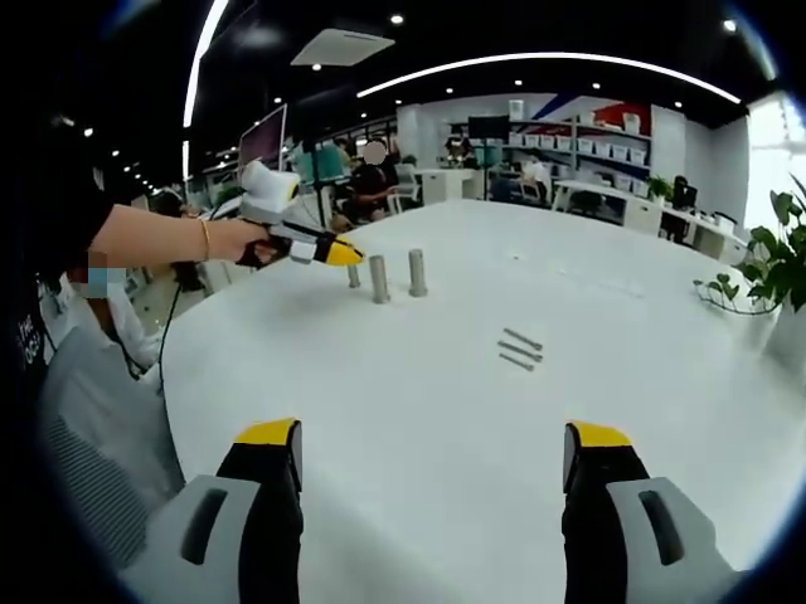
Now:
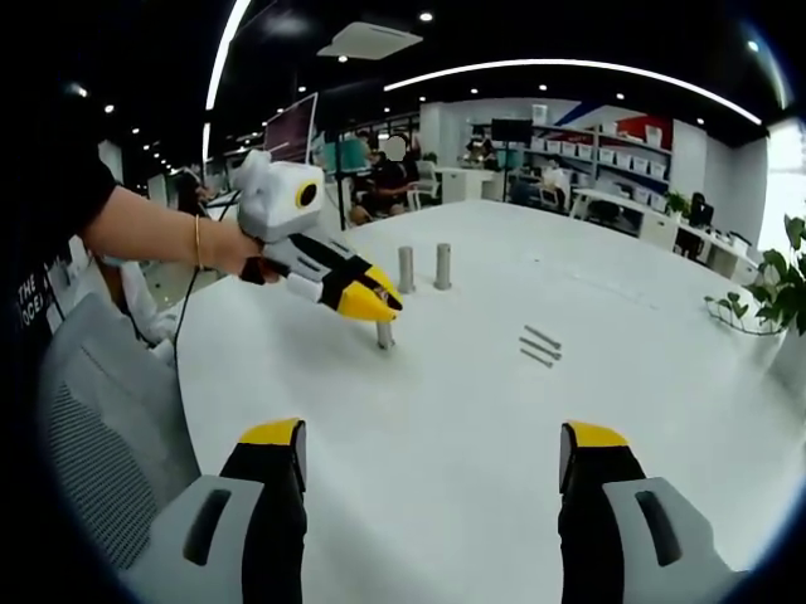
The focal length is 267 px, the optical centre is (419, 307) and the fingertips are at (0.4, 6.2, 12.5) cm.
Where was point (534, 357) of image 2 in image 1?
[514, 361]
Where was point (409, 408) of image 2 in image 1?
[390, 417]
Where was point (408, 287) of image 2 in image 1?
[382, 297]
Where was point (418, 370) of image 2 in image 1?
[400, 377]
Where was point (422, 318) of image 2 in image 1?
[400, 326]
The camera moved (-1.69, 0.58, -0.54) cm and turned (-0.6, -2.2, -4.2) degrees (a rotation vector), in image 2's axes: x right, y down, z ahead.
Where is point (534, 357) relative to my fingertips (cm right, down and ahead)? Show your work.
In image 1: (514, 361)
Lens distortion: too large to triangulate
Depth ≈ 25.8 cm
Right of the camera ≈ 12.1 cm
Down from the camera ≈ 5.3 cm
From the fingertips = (right, down, depth) - fingertips = (12.1, 5.3, 25.8) - (0.4, 6.2, 12.5) = (11.7, -0.9, 13.3) cm
Between the fingers? no
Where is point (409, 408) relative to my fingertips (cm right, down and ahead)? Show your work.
In image 1: (390, 417)
Lens distortion: too large to triangulate
Depth ≈ 21.2 cm
Right of the camera ≈ -0.8 cm
Down from the camera ≈ 8.5 cm
From the fingertips = (right, down, depth) - fingertips = (-0.8, 8.5, 21.2) - (0.4, 6.2, 12.5) = (-1.2, 2.3, 8.7) cm
Between the fingers? no
